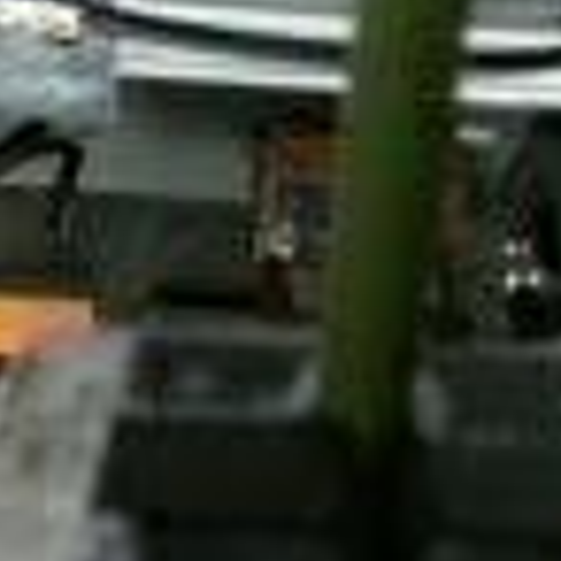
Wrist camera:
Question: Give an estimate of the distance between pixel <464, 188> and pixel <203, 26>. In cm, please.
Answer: around 136.9 centimeters

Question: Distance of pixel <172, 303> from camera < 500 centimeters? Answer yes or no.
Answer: yes

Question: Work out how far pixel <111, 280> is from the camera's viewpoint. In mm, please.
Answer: around 2116 millimeters

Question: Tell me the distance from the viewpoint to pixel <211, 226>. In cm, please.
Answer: around 204.2 centimeters

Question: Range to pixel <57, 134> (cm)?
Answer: around 152.6 centimeters

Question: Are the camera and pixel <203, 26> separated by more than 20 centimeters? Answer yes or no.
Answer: yes

